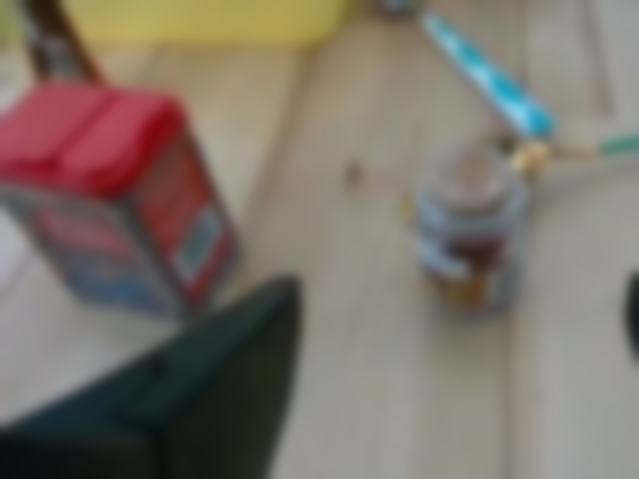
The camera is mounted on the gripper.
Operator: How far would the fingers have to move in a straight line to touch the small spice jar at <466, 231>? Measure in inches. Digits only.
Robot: 3.6
